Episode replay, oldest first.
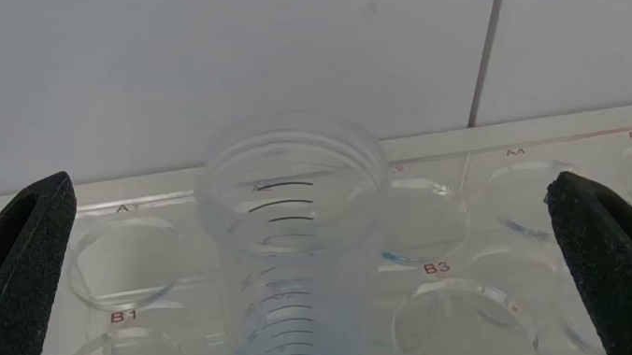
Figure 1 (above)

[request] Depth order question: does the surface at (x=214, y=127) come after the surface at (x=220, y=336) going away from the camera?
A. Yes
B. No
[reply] A
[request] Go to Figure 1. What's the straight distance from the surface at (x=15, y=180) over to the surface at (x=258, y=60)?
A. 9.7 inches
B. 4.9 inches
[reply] B
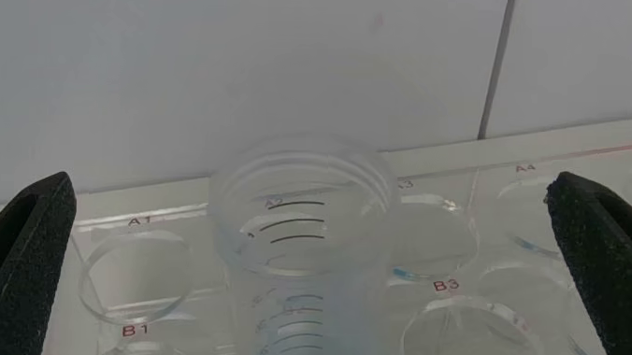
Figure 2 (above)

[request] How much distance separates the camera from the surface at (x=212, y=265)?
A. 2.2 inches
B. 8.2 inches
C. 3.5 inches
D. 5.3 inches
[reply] B
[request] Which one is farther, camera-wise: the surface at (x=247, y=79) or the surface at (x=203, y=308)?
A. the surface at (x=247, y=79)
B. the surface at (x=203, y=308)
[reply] A
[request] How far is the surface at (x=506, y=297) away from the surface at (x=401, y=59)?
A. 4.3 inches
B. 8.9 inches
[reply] A
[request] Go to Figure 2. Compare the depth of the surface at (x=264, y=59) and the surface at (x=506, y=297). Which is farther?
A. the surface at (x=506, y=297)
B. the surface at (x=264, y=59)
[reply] B
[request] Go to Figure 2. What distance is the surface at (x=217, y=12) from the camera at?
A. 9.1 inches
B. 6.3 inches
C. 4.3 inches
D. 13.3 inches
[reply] A
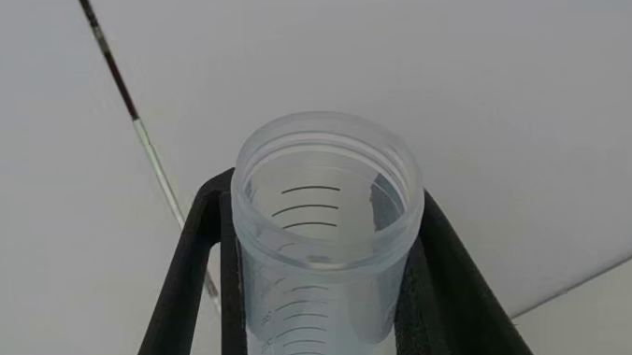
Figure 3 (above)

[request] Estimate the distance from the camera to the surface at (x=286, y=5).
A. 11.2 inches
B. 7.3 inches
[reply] A
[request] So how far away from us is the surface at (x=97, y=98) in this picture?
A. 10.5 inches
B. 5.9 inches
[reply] A
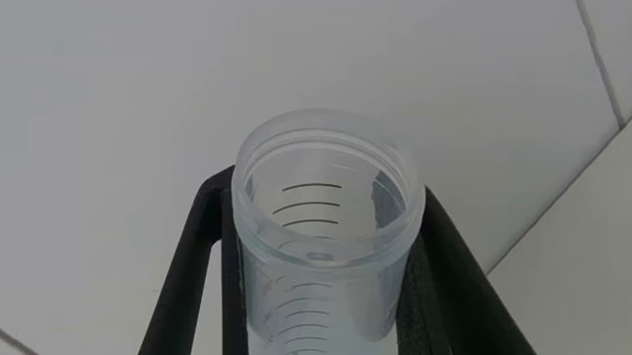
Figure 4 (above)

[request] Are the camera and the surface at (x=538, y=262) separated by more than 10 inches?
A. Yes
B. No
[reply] A
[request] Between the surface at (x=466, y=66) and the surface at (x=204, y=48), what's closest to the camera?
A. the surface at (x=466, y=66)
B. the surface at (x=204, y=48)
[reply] B
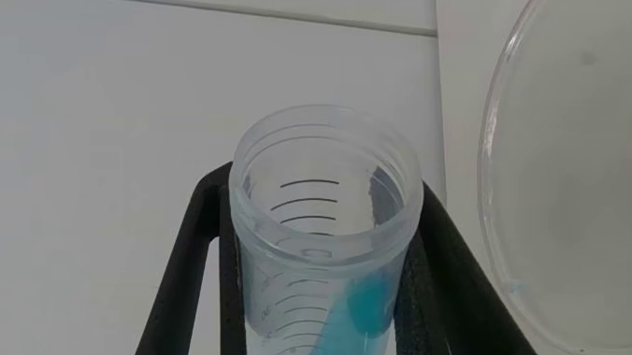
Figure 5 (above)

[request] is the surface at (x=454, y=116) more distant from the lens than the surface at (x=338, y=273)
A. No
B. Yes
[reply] B
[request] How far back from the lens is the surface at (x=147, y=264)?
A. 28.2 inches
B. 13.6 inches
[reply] B
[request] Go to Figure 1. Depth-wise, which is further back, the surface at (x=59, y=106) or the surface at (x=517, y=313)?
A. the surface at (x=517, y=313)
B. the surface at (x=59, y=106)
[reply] B
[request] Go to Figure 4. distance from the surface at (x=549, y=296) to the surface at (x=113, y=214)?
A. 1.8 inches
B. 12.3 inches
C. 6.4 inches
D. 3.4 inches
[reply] B
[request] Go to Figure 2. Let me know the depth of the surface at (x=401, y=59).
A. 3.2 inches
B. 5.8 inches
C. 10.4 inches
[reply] C
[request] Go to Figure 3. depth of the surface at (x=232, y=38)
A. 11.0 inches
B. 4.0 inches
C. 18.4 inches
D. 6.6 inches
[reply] A
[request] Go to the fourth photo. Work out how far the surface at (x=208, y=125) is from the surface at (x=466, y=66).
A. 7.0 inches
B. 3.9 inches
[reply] A
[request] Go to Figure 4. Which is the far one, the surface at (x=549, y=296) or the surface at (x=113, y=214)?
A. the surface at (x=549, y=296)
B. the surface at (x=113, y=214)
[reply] A
